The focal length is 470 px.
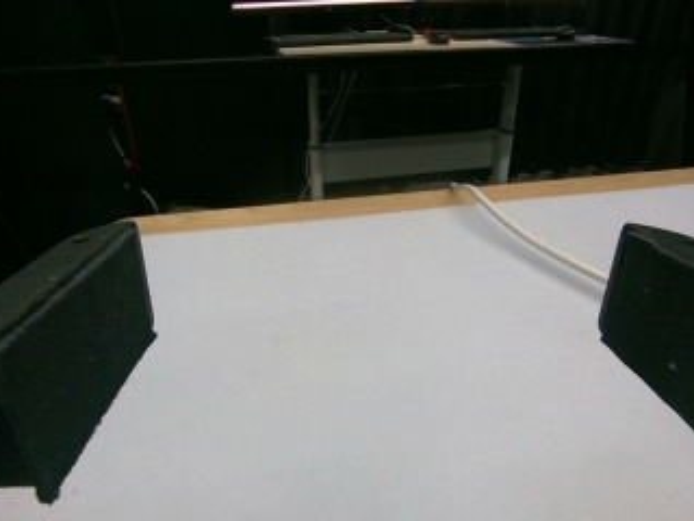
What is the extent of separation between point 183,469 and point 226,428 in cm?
2.9

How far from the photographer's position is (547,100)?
219.7 cm

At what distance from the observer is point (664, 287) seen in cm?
8.0

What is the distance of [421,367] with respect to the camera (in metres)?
0.28

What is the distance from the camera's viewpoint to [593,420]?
239mm

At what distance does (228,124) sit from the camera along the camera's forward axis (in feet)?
6.50

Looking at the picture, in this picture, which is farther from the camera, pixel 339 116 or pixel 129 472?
pixel 339 116

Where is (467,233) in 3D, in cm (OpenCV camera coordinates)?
(11.0, -2.5, 43.5)

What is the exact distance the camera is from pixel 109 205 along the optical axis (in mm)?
1411

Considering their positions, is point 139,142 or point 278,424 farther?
point 139,142

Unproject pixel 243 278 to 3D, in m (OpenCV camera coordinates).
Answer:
(-0.081, 0.015, 0.370)

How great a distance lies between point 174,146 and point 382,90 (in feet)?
3.05

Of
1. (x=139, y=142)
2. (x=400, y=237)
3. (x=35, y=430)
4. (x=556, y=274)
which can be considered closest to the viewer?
(x=35, y=430)

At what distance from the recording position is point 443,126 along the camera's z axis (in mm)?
2156

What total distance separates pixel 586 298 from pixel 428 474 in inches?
7.75

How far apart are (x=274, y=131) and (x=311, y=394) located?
1887 millimetres

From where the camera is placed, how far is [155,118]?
1.94 metres
